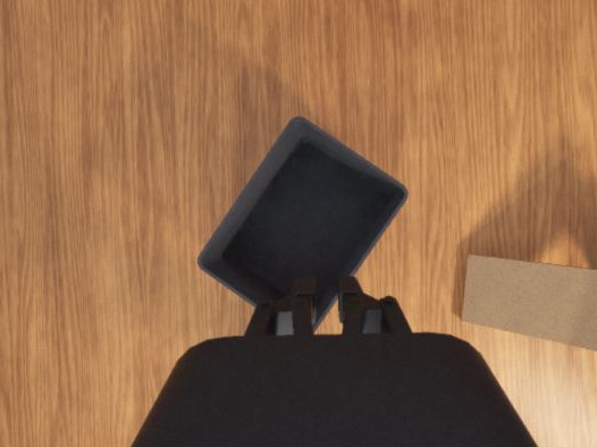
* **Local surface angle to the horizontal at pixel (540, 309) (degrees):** 30
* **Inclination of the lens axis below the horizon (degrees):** 84
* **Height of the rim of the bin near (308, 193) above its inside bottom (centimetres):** 8.5
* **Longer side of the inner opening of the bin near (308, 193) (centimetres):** 15.9
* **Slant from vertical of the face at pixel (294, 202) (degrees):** 90
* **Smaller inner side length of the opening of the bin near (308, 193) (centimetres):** 11.9
